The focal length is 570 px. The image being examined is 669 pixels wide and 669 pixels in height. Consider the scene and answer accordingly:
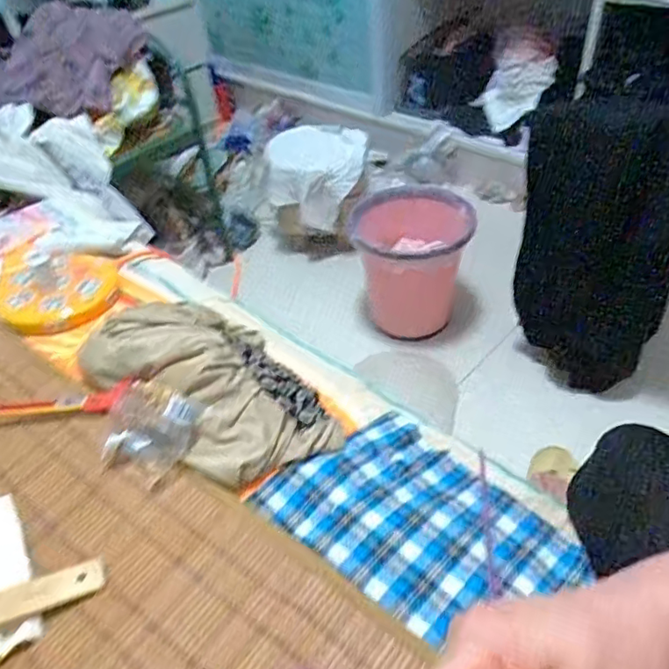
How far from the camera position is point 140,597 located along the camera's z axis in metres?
0.482

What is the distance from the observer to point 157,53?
1290 millimetres

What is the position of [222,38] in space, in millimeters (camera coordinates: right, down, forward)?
(-393, -1040, 1988)

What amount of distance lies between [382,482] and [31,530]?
33.4cm

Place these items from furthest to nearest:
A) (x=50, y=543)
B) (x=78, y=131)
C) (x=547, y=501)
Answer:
1. (x=78, y=131)
2. (x=547, y=501)
3. (x=50, y=543)

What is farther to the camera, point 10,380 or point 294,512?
point 10,380

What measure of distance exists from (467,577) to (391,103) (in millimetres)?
1643

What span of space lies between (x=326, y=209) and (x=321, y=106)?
71.0 cm

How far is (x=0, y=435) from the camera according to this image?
0.619 meters

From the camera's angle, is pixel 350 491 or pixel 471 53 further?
pixel 471 53

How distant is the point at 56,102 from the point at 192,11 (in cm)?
91.3

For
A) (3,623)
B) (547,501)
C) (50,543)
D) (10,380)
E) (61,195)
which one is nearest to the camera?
(3,623)

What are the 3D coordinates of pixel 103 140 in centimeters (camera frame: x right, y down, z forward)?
(-49.9, -42.0, 122.2)

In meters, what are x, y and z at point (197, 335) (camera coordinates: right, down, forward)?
(-0.155, 0.001, 0.638)

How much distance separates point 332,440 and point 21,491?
314 millimetres

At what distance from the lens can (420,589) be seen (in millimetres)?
472

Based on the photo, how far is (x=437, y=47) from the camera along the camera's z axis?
5.485 ft

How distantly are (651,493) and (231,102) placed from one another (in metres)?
2.049

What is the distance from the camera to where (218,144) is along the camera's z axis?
179.6 centimetres

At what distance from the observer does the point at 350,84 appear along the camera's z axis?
1859mm

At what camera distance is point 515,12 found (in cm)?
147.6

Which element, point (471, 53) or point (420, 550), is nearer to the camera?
point (420, 550)

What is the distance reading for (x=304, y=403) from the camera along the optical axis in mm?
606
